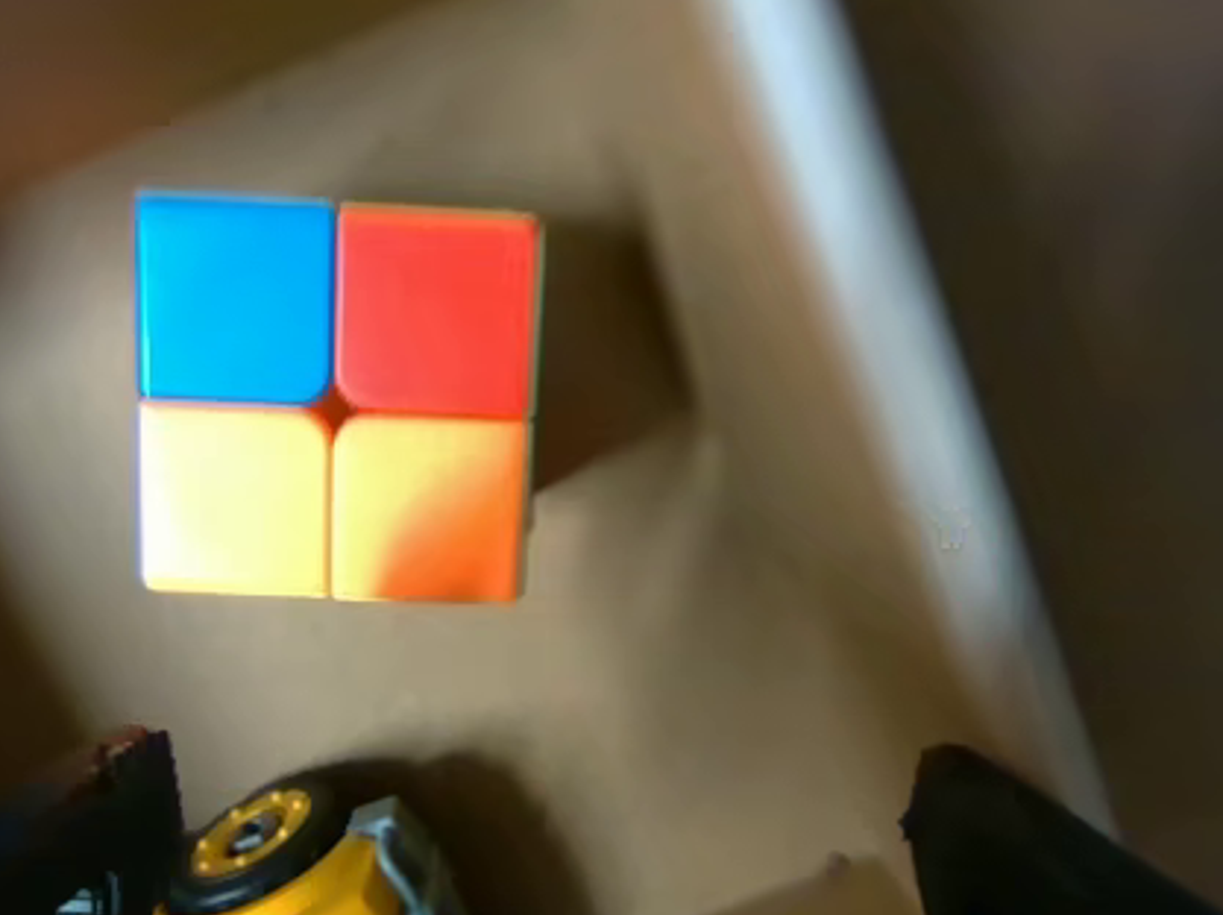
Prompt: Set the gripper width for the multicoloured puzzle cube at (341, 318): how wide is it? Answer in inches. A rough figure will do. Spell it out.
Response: two inches

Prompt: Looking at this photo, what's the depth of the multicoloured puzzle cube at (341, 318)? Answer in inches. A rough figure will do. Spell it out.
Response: four inches

